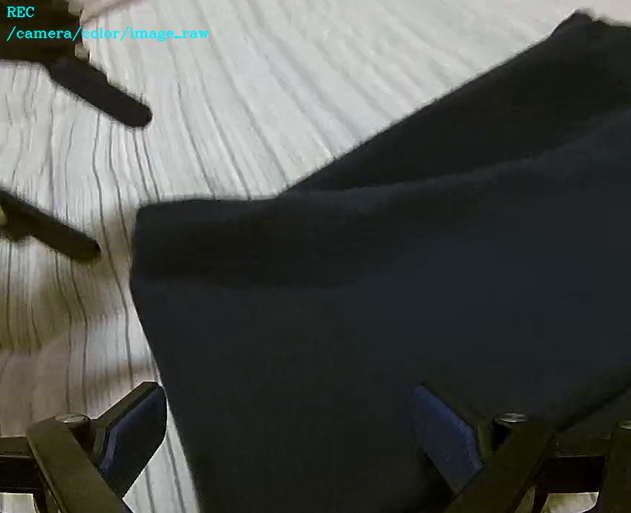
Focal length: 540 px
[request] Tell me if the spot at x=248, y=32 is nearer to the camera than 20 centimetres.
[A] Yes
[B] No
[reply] [B]
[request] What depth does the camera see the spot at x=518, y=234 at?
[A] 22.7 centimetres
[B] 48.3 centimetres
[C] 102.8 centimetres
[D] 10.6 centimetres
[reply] [A]
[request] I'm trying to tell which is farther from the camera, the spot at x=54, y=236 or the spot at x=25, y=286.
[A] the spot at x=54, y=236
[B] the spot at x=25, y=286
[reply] [B]
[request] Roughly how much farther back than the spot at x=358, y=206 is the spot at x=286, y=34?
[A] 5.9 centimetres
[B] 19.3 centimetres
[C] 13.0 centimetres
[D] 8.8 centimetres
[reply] [B]
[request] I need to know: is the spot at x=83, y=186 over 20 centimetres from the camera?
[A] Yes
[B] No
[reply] [A]
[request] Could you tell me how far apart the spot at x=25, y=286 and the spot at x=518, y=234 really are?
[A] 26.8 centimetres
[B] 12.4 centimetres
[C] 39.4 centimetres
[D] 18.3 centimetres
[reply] [A]
